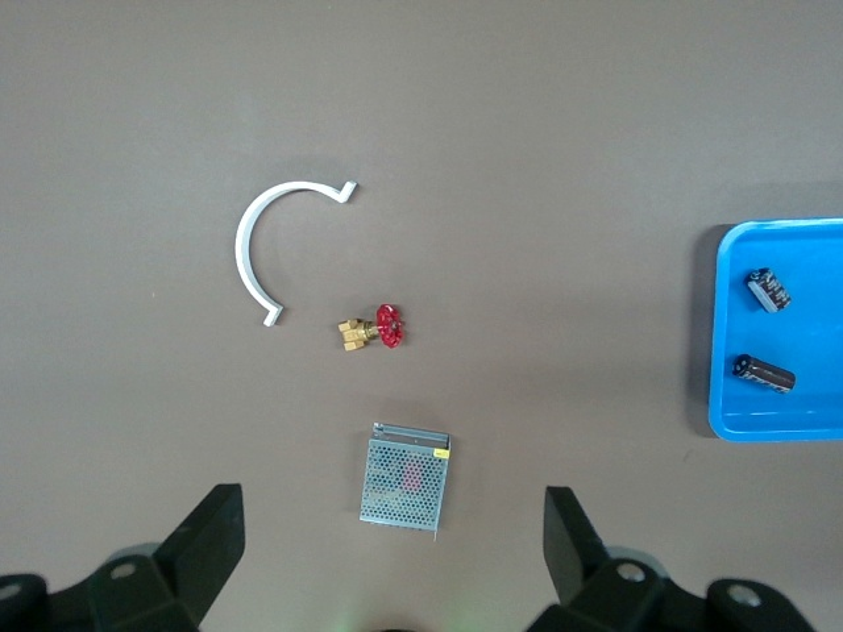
How far from the tips of my gripper is the red-handled valve at (387, 328) (inches)? Roughly is fine. Leave out the unit.
17
